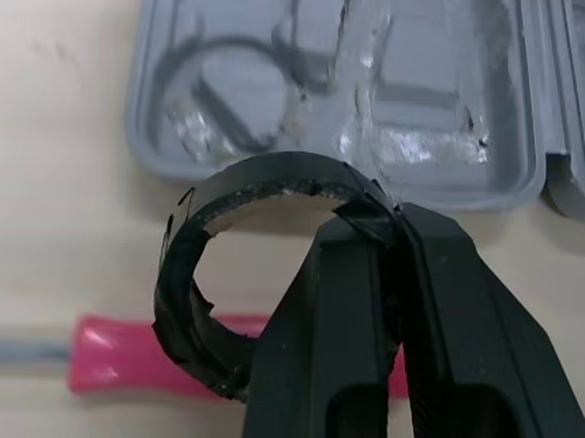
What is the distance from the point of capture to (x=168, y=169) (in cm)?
14.6

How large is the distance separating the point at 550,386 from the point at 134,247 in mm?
124

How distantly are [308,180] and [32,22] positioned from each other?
0.141 meters

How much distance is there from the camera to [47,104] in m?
0.167

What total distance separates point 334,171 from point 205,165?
0.079 meters

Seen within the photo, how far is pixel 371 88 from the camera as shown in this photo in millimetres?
170

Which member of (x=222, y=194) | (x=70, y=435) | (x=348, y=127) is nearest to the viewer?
(x=222, y=194)

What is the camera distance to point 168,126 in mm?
157

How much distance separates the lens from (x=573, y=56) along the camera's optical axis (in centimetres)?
16.5

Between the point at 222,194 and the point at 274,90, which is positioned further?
the point at 274,90

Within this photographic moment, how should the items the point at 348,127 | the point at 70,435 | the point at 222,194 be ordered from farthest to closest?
the point at 348,127
the point at 70,435
the point at 222,194

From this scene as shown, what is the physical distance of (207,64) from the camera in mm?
164

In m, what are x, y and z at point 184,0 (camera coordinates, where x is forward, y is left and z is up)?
(0.166, 0.034, 0.068)

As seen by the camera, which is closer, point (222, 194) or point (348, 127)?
point (222, 194)

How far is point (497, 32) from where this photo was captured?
0.177 m

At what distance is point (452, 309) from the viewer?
0.220 feet

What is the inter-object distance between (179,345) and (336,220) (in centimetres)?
3.1

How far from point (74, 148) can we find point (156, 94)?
0.031 m

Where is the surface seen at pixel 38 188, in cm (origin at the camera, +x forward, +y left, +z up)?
(16.1, 7.3, 0.9)

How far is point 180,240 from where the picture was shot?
8.1 cm

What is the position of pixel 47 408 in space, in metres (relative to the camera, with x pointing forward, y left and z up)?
(0.147, 0.063, -0.049)

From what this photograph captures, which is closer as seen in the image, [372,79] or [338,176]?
[338,176]
